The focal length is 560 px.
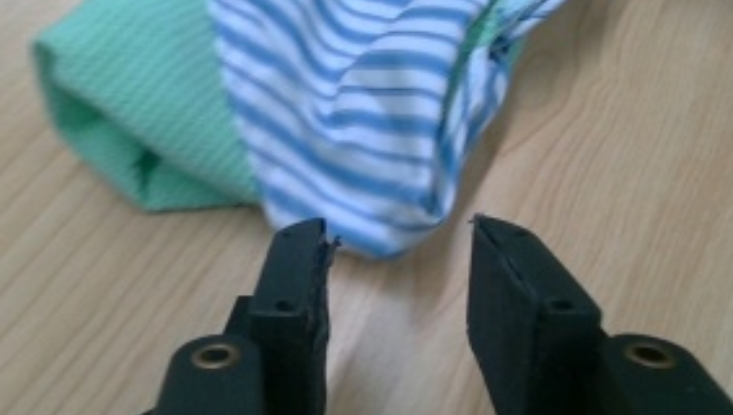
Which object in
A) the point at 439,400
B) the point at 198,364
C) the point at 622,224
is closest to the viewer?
the point at 198,364

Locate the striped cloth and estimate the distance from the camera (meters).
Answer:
[376,66], 0.141 meters

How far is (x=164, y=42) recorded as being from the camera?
14.6 cm

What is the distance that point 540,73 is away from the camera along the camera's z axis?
179 millimetres

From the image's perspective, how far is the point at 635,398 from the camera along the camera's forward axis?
6.2 centimetres

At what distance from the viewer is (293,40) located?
0.15m

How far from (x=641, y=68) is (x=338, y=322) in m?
0.12

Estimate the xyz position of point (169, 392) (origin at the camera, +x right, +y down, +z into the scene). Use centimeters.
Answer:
(-2.3, 2.1, 6.3)

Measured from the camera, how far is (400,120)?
135mm

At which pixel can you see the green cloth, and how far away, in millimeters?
(133, 89), 142 millimeters

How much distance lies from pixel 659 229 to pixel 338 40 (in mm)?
100

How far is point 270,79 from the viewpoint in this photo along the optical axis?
5.75 inches

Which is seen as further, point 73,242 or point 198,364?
point 73,242

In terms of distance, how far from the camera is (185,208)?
15.6cm

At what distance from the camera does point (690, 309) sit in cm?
13.7

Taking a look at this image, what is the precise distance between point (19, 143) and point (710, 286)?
19.9cm

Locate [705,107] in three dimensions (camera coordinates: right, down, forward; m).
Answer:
(0.099, -0.029, 0.170)

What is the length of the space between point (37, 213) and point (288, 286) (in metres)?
0.11

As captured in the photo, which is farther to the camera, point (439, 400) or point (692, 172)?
point (692, 172)
